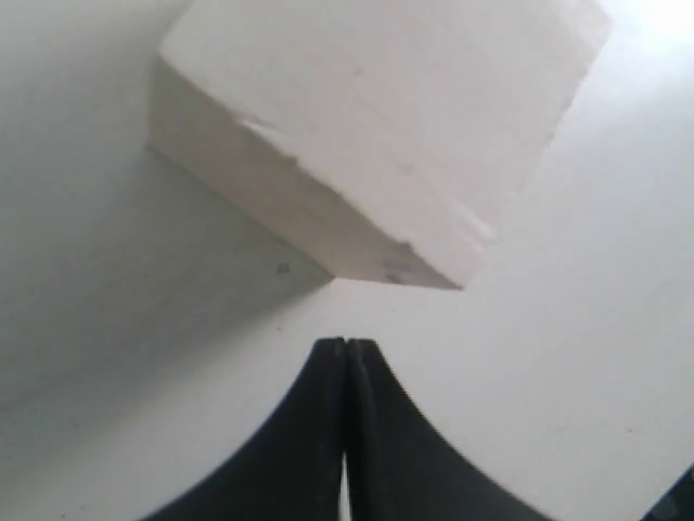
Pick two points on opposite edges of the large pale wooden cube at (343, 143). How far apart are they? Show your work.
Physical span ≈ 11.1 cm
Edges: (152, 143), (547, 143)
Apparent span = 547 - 152 = 395 px
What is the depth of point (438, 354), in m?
0.206
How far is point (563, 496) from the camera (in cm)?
22.5
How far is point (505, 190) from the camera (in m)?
0.122
